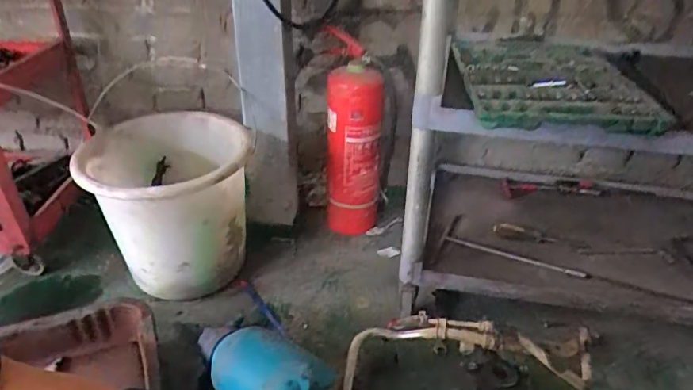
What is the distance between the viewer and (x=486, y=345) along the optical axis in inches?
32.64

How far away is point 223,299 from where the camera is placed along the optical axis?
1.021 m

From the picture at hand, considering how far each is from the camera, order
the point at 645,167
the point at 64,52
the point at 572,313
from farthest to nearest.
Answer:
the point at 645,167 > the point at 64,52 > the point at 572,313

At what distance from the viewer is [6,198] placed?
3.037ft

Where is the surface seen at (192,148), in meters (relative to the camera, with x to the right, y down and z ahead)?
(-0.324, -0.097, 1.046)

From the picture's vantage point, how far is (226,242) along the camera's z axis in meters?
0.974

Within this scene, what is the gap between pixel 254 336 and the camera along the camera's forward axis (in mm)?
802

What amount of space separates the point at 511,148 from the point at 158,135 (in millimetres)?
892

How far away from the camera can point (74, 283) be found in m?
1.083

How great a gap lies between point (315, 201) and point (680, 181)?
0.972m

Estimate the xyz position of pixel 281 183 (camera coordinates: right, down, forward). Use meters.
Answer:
(-0.157, -0.028, 1.198)

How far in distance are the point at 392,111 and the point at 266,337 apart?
65.8 centimetres

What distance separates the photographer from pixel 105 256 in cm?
109.5

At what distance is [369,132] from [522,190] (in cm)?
39.0

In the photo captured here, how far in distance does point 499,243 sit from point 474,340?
0.258 metres

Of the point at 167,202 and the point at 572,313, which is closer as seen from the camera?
the point at 167,202

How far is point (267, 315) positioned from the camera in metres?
0.987

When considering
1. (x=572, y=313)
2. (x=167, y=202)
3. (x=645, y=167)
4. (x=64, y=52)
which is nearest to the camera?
(x=167, y=202)

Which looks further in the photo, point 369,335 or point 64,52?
point 64,52

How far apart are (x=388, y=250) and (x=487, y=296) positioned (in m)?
0.286

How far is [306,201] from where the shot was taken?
130.7 cm

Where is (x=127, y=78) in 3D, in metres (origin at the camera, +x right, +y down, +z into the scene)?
(-0.512, -0.273, 1.163)

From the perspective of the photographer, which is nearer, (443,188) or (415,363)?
(415,363)
